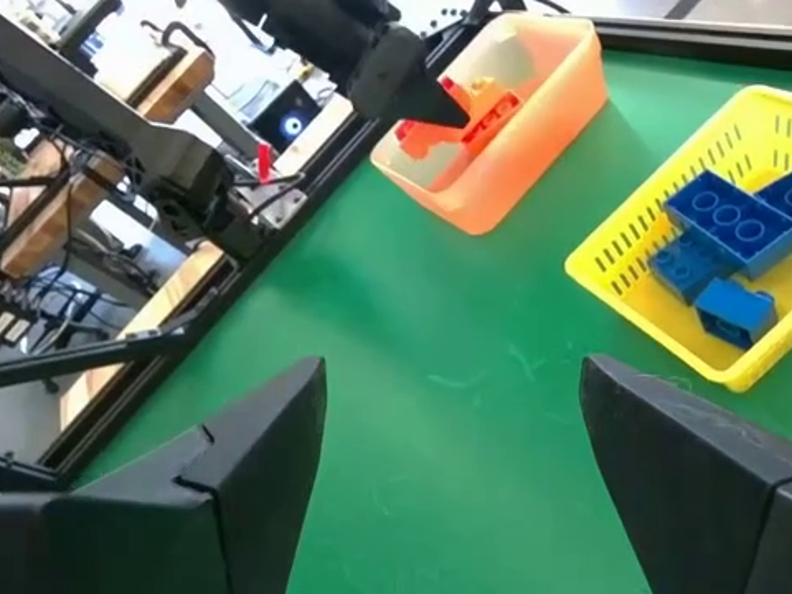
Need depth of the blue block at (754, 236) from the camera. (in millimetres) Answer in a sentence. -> It's 280 mm away.
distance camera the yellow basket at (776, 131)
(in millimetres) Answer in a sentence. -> The depth is 309 mm.
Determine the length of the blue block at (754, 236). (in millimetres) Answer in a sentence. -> I'd put the blue block at (754, 236) at 66 mm.
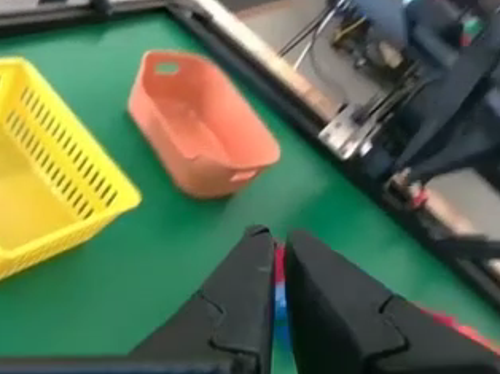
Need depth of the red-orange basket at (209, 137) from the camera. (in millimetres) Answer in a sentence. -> It's 569 mm away.
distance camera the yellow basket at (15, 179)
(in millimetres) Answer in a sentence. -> The depth is 390 mm.
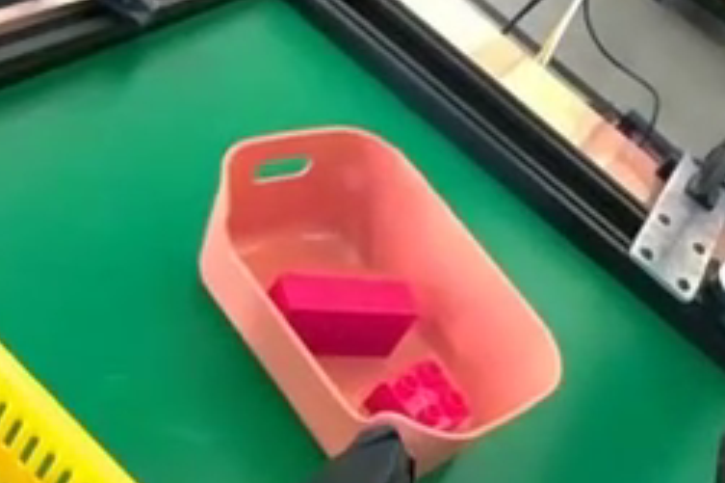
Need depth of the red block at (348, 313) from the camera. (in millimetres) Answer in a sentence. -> It's 404 mm away.
